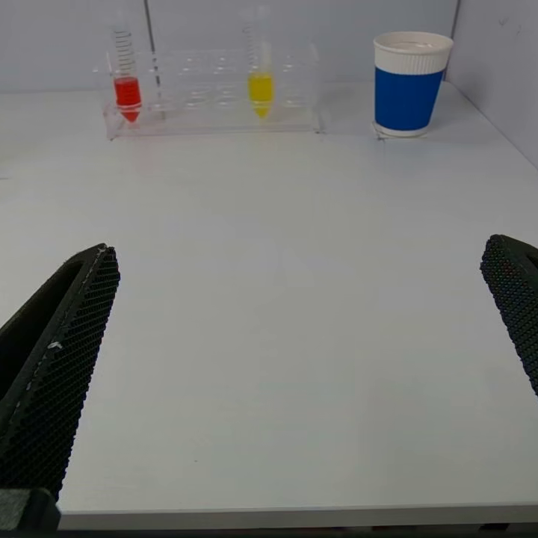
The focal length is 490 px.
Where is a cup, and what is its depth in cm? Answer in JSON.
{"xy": [410, 51], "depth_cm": 45.9}
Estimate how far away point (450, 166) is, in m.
0.466
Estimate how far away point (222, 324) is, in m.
0.306
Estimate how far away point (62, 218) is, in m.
0.411
